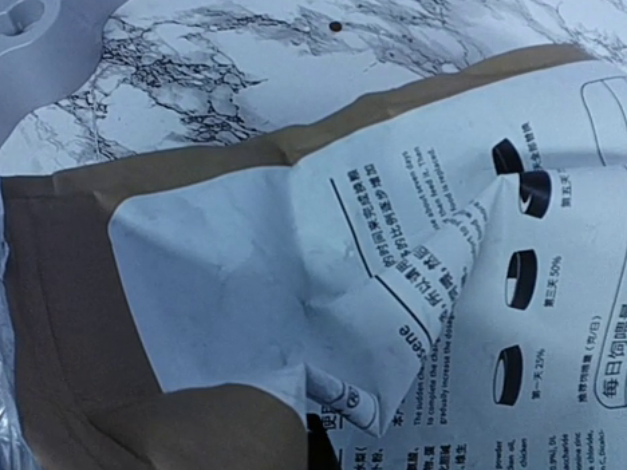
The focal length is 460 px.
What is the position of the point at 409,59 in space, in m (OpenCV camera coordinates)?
(0.068, -0.121, 0.302)

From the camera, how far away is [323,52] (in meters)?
0.299

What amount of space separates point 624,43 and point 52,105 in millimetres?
477

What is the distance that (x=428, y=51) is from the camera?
12.03 inches

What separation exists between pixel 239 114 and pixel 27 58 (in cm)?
14.6

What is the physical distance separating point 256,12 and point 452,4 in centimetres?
15.4

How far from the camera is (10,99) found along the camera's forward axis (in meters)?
0.254

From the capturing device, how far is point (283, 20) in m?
0.305

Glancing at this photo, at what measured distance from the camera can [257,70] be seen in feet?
0.957

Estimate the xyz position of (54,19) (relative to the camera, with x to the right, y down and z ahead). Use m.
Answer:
(-0.164, -0.135, 0.238)

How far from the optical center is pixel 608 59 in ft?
1.056

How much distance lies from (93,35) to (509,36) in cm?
31.4

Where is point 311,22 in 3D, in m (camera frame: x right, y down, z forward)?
(0.000, -0.151, 0.306)

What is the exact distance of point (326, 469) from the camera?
7.4cm

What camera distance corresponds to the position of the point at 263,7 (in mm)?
308

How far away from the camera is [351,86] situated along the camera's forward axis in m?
0.293
